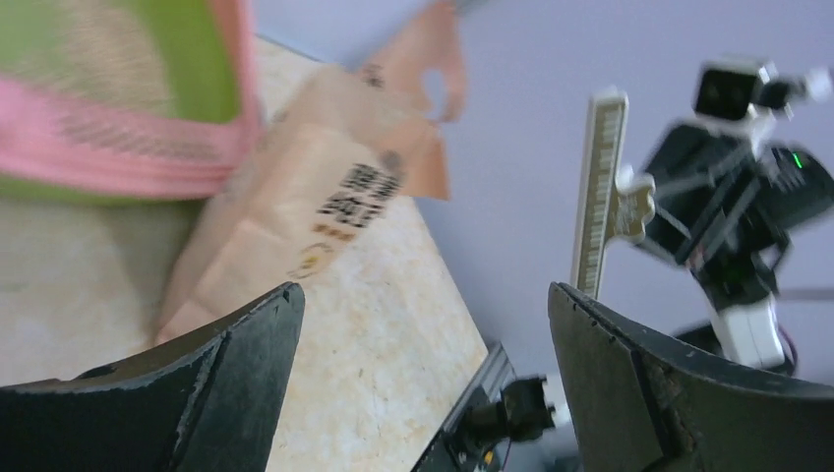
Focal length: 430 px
Ignoring sideways offset, the long white clip at column 599, row 196 is ahead of the fingertips along the tool axis by 4 inches.
Measured against the claw, the long white clip at column 599, row 196 lies right.
